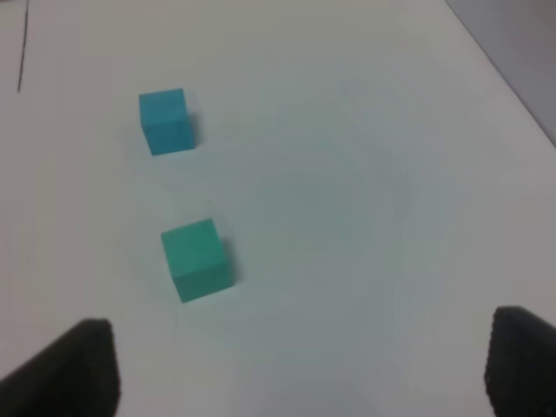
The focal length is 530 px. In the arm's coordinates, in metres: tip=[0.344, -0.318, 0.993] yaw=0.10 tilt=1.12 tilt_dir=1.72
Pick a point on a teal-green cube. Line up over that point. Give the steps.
Teal-green cube: at (197, 259)
Spot straight below the gripper: below the image
Offset right in the image ~ -0.064 m
Offset up in the image ~ 0.148 m
Image right, in the arm's axes = (cos(yaw), sin(yaw)) = (cos(0.10), sin(0.10)) = (0.995, 0.100)
Image up, in the arm's axes = (-sin(yaw), cos(yaw)) = (-0.100, 0.995)
Move = offset right * image right + offset up * image up = -0.064 * (0.995, 0.100) + 0.148 * (-0.100, 0.995) = (-0.078, 0.141) m
Target = tip + move = (0.344, -0.318) + (-0.078, 0.141) = (0.266, -0.177) m
Distance to move = sqrt((-0.078)**2 + 0.141**2) = 0.161 m
Lined up to begin with (within 0.02 m)? 0.161 >= 0.02, so no
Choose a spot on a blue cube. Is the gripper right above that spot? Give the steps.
Blue cube: at (166, 120)
Spot straight below the gripper: below the image
Offset right in the image ~ -0.099 m
Offset up in the image ~ 0.283 m
Image right, in the arm's axes = (cos(yaw), sin(yaw)) = (cos(0.10), sin(0.10)) = (0.995, 0.100)
Image up, in the arm's axes = (-sin(yaw), cos(yaw)) = (-0.100, 0.995)
Move = offset right * image right + offset up * image up = -0.099 * (0.995, 0.100) + 0.283 * (-0.100, 0.995) = (-0.127, 0.272) m
Target = tip + move = (0.344, -0.318) + (-0.127, 0.272) = (0.217, -0.046) m
Distance to move = sqrt((-0.127)**2 + 0.272**2) = 0.300 m
Lined up (within 0.02 m)? 0.300 >= 0.02, so no
